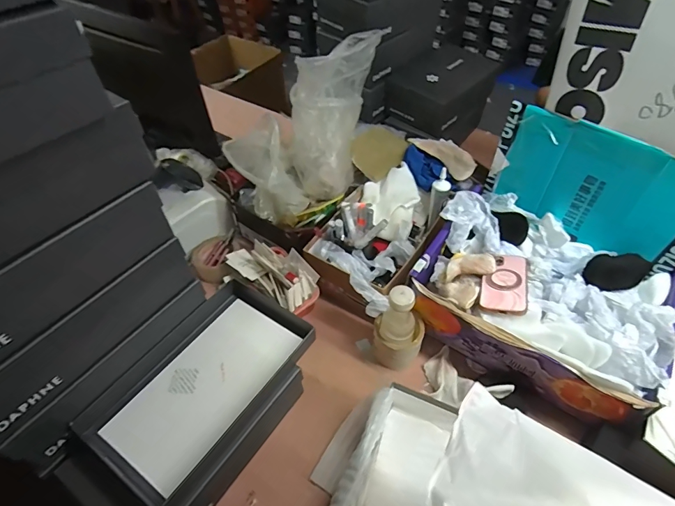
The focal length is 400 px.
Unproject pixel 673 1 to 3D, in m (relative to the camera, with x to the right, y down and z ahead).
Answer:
(0.421, -0.314, 0.466)

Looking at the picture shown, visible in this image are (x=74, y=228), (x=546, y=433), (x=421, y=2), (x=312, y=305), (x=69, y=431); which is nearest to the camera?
(x=546, y=433)

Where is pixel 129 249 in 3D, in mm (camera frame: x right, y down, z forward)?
(-261, -4, 521)

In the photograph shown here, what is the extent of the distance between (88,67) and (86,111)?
0.039 m

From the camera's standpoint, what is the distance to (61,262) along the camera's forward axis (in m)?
0.456

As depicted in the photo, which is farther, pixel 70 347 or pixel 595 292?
pixel 595 292

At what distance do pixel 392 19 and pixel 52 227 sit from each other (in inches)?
34.37

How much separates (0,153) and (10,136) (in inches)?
0.69

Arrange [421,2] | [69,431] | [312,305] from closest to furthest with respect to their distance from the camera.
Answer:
[69,431] → [312,305] → [421,2]

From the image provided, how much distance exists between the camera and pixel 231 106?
102.9cm

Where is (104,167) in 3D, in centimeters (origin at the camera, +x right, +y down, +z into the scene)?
(-24.6, -9.1, 44.1)

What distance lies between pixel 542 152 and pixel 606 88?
13.9cm

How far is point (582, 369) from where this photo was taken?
54.4 centimetres

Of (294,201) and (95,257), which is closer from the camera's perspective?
(95,257)

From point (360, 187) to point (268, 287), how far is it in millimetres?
301

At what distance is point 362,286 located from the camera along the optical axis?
0.694 metres

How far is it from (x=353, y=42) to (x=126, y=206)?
0.589 meters

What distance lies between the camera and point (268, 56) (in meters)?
2.357

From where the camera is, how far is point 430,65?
1096 mm

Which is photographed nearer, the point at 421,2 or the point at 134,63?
the point at 134,63

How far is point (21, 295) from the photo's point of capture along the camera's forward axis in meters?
0.435

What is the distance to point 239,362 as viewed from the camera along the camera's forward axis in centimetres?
63.1

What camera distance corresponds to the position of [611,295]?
0.619m
